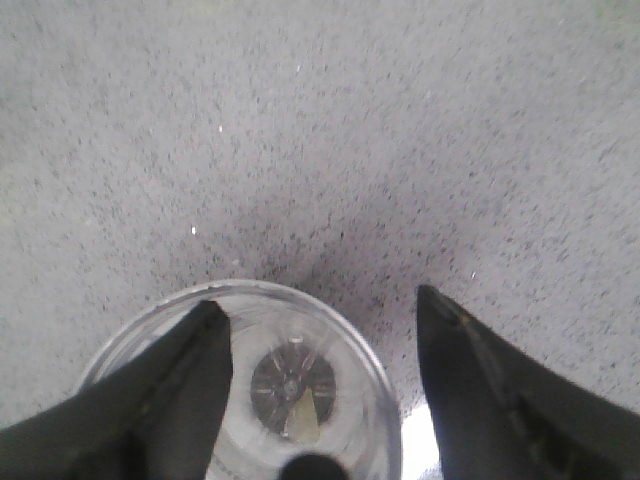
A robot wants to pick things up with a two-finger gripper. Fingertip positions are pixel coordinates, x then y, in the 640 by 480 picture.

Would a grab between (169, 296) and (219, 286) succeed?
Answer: No

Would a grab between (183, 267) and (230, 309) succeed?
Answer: No

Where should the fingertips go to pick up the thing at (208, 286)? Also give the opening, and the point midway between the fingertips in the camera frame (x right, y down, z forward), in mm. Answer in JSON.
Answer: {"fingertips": [[214, 266], [218, 307]], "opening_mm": 27, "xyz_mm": [-68, 45, 320]}

